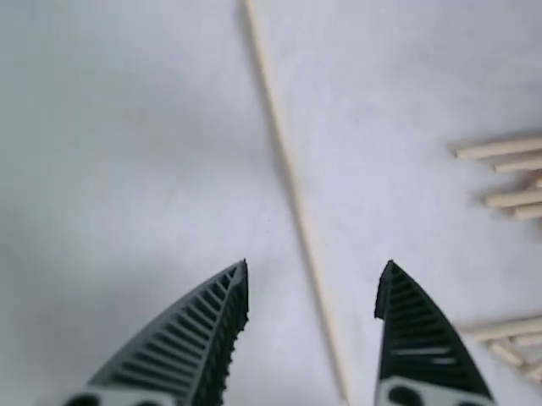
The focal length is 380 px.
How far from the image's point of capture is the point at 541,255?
166mm

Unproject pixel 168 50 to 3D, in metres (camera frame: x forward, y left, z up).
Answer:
(0.160, 0.043, 0.064)

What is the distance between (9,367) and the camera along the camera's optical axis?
0.651 feet

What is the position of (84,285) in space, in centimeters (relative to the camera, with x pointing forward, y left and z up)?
(18.5, 9.0, -3.9)

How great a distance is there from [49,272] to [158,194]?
68 millimetres

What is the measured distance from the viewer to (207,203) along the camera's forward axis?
172mm

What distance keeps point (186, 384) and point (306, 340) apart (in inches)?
4.38

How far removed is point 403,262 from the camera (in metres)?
0.17

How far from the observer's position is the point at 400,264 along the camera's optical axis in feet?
0.56

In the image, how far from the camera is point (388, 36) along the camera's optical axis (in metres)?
0.15

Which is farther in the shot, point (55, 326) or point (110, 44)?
point (55, 326)

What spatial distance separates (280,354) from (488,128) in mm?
137

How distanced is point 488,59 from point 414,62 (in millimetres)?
29

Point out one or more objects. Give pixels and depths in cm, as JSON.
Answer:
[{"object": "lone chopstick", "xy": [279, 144], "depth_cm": 16.2}, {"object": "desk", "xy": [102, 127], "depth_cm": 16.8}]

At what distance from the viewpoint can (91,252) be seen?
0.18m

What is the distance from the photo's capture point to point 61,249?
0.18 meters

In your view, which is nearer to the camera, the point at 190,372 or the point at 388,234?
the point at 190,372

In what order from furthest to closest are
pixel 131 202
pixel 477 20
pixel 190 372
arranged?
1. pixel 131 202
2. pixel 477 20
3. pixel 190 372
